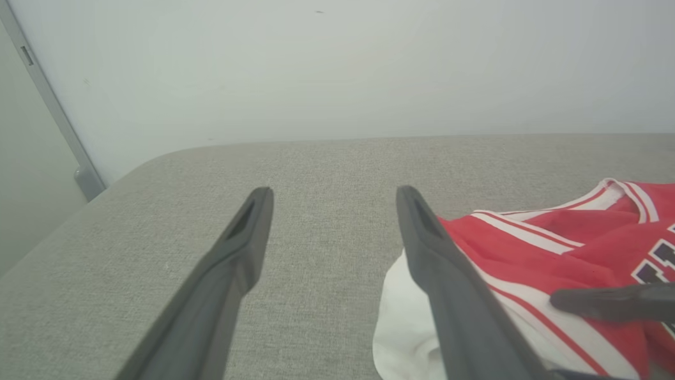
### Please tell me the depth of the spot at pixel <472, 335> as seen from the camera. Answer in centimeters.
Depth: 6 cm.

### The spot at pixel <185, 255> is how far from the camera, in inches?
11 in.

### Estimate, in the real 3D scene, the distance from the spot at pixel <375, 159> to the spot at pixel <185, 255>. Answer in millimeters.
approx 227 mm

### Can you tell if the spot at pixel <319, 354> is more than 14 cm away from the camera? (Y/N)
Y

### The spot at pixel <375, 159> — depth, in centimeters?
The depth is 38 cm.

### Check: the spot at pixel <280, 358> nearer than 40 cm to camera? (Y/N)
Y

